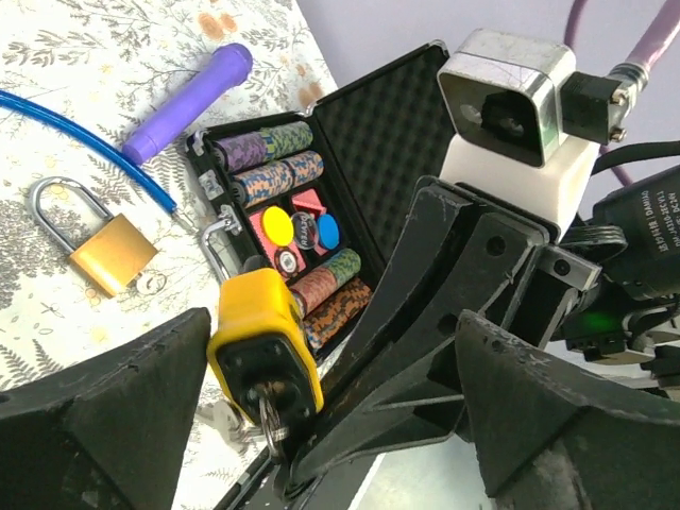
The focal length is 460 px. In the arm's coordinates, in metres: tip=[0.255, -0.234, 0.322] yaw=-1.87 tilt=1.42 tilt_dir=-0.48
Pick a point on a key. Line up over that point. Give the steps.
Key: at (271, 420)
Spot straight below the gripper: (298, 326)
Offset right in the picture: about 0.001 m
Offset up in the picture: about -0.030 m
Picture right, in the arm's axes = (cos(yaw), sin(yaw)) = (cos(-1.87), sin(-1.87)) = (-0.295, -0.956)
Picture up, in the arm's axes = (-sin(yaw), cos(yaw)) = (0.956, -0.295)
Move = offset right * picture right + offset up * picture up = 0.001 * (-0.295, -0.956) + (-0.030) * (0.956, -0.295) = (-0.029, 0.008) m
Goal = tip + move = (0.255, -0.234) + (-0.029, 0.008) = (0.226, -0.226) m
Length of the move = sqrt((-0.029)^2 + 0.008^2) = 0.030 m
Already lined up (within 0.02 m)? 0.030 >= 0.02, so no
